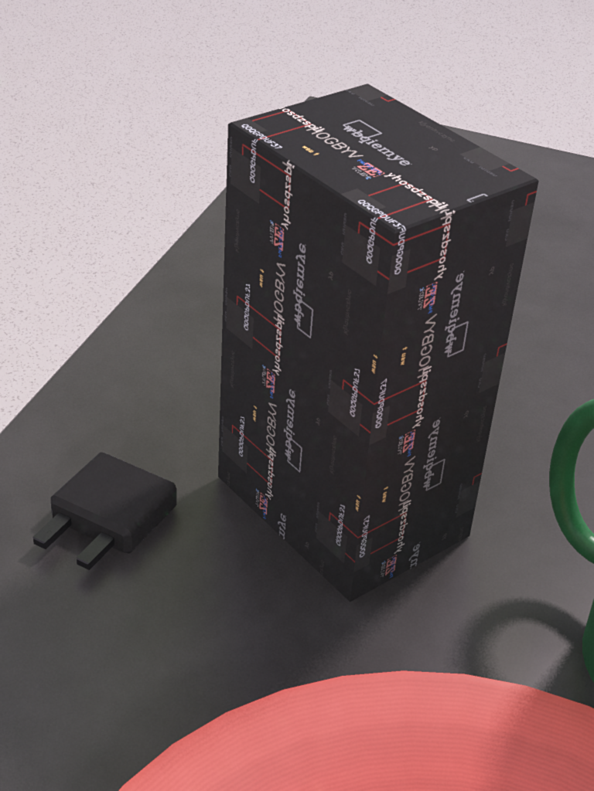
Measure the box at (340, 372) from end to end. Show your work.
True size: about 19.0 cm
Opposite edges: (304, 557), (394, 98)
Size in pixels = sqrt((394 - 304)^2 + (557 - 98)^2) = 468 px
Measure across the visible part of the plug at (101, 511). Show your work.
True size: about 4.2 cm
Opposite edges: (57, 491), (148, 534)
Size in pixels = sqrt((148 - 57)^2 + (534 - 491)^2) = 101 px
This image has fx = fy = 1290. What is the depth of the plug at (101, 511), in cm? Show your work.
Depth = focal length * true size / size in pixels = 1290 * 4.2 / 101 = 53.6 cm
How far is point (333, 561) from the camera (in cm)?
52.3
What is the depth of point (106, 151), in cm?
256.2
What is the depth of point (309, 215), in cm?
45.2
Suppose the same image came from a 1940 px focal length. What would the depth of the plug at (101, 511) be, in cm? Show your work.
Depth = focal length * true size / size in pixels = 1940 * 4.2 / 101 = 80.7 cm
